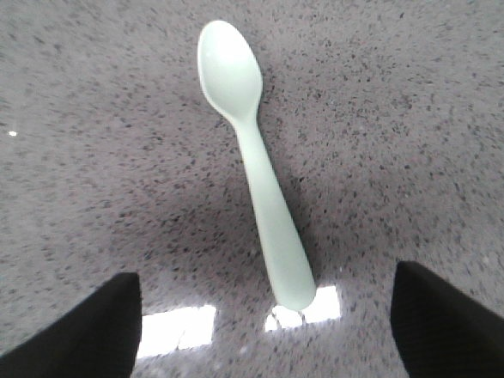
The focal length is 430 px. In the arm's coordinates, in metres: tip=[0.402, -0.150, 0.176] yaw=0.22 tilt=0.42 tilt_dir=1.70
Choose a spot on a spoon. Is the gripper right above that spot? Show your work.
Spoon: pixel (229, 75)
Where the gripper would land: (253, 251)
Offset right in the picture ≈ -0.015 m
Offset up in the picture ≈ 0.094 m
Picture right, in the arm's axes = (cos(yaw), sin(yaw)) = (cos(0.22), sin(0.22)) = (0.976, 0.218)
Picture up, in the arm's axes = (-sin(yaw), cos(yaw)) = (-0.218, 0.976)
Move = offset right * picture right + offset up * picture up = -0.015 * (0.976, 0.218) + 0.094 * (-0.218, 0.976) = (-0.035, 0.088) m
Goal = tip + move = (0.402, -0.150) + (-0.035, 0.088) = (0.367, -0.062) m
Distance to move = sqrt((-0.035)^2 + 0.088^2) = 0.095 m
Lined up (within 0.02 m)? 0.095 >= 0.02, so no
